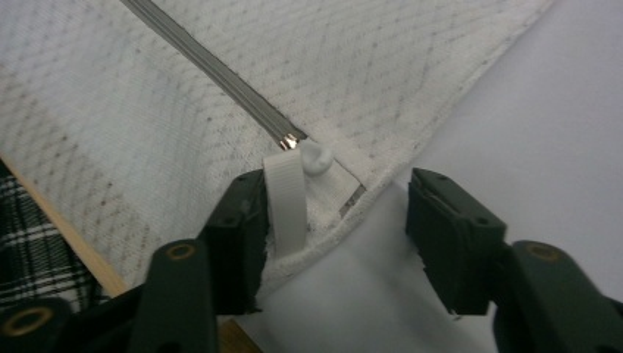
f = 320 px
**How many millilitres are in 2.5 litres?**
There are 2500 millilitres in 2.5 litres.

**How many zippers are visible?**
One zipper

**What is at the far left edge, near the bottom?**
Black and white plaid fabric

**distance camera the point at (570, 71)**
13.4 centimetres

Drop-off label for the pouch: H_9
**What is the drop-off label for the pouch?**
The drop-off label for the pouch is H_9.

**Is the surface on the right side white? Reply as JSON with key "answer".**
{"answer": "yes"}

